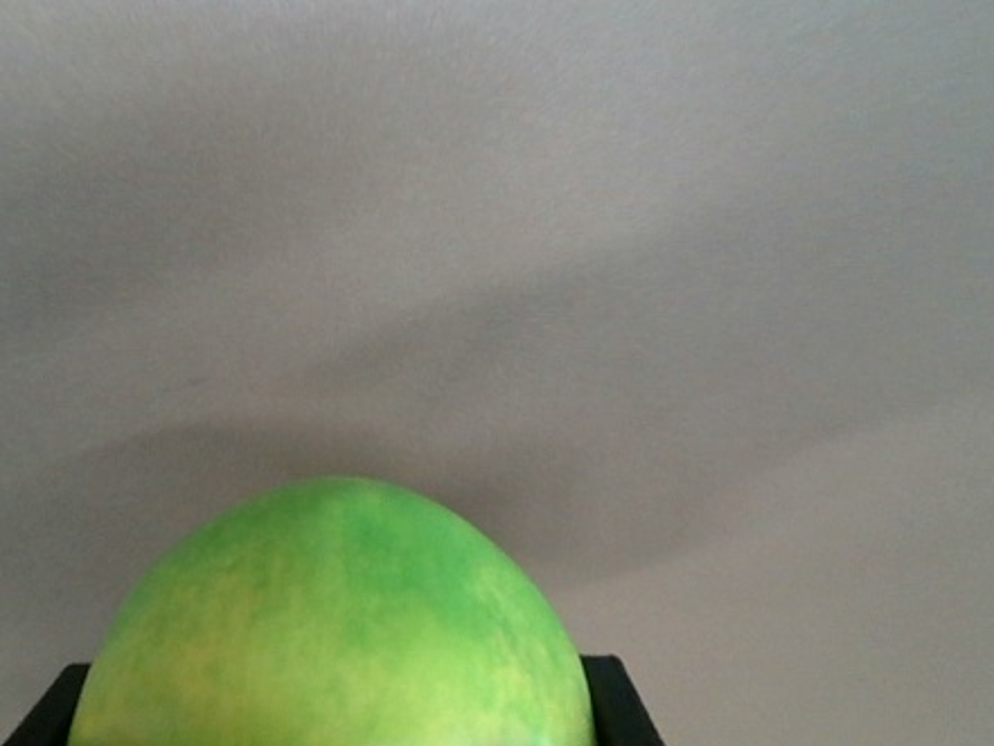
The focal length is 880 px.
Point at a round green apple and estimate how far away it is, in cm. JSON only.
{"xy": [334, 697], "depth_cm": 11.0}
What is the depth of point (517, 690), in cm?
11.8
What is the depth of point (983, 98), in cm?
19.2
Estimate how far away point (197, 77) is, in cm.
17.4
